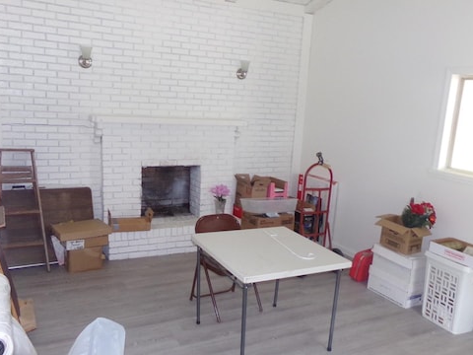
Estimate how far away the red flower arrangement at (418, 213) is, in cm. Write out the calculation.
Edge pixels: (400, 216), (436, 216)
Physical size ≈ 34.6 cm
Size in pixels = 436 − 400 = 36 px
Focal length ≈ 410 px
Distance from the camera = focal length × physical size / size in pixels = 410 × 34.6 / 36 = 394.1 cm
